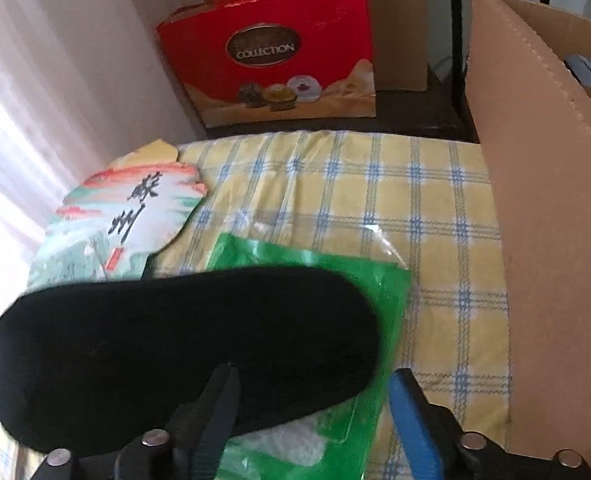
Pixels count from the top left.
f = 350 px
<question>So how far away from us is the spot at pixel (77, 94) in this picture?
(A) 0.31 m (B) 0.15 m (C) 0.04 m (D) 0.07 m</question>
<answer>A</answer>
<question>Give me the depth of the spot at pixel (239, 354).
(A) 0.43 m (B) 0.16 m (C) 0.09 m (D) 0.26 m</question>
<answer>B</answer>
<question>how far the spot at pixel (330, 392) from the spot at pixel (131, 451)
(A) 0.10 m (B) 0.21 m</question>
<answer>A</answer>
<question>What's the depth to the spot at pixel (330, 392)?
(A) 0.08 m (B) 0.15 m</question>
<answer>B</answer>
